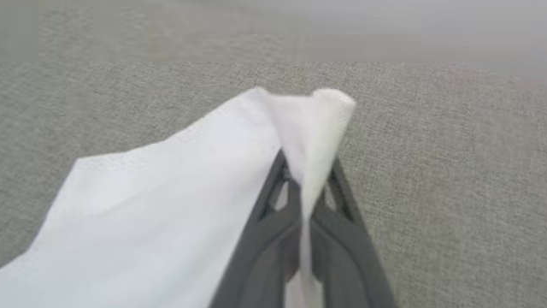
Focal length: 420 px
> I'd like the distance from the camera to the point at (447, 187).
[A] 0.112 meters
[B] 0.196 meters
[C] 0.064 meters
[B] 0.196 meters
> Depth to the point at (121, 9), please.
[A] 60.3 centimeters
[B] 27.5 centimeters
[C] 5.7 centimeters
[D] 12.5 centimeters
[B] 27.5 centimeters
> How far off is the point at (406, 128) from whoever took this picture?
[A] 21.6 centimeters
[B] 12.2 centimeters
[A] 21.6 centimeters
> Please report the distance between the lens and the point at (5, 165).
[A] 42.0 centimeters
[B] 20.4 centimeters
[B] 20.4 centimeters
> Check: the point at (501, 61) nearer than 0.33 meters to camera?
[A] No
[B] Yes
[A] No
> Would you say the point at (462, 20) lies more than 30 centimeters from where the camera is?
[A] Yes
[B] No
[A] Yes
